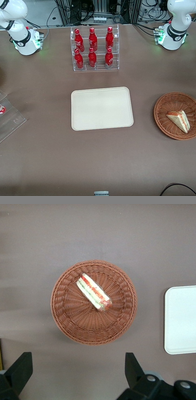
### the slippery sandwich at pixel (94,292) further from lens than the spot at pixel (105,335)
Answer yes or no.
no

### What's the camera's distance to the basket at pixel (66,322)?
57.0 cm

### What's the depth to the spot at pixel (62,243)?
55.7 cm

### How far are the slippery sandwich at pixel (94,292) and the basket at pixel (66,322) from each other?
17.0 cm

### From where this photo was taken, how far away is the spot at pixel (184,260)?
58.8 cm

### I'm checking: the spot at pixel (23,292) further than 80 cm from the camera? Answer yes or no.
no

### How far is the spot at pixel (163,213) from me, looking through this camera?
56.1 cm

